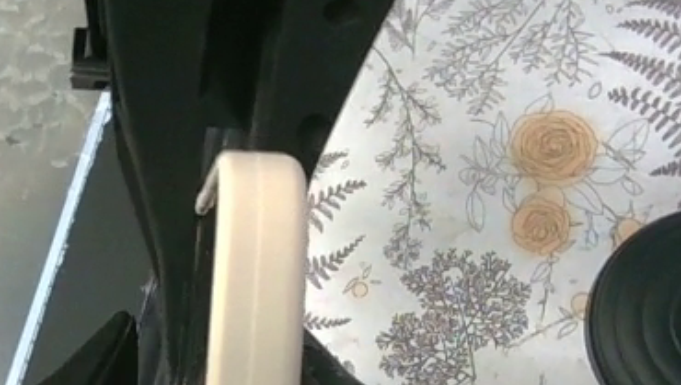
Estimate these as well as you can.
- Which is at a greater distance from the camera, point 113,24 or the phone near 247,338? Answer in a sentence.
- In terms of distance to the camera, between point 113,24 and the phone near 247,338 the larger belongs to point 113,24.
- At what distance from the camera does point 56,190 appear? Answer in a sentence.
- The scene depth at point 56,190 is 44.2 cm.
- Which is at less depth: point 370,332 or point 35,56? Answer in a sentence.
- Between point 370,332 and point 35,56, the lens is nearest to point 370,332.
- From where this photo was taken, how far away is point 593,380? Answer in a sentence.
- From where the picture was taken, point 593,380 is about 36.9 cm away.
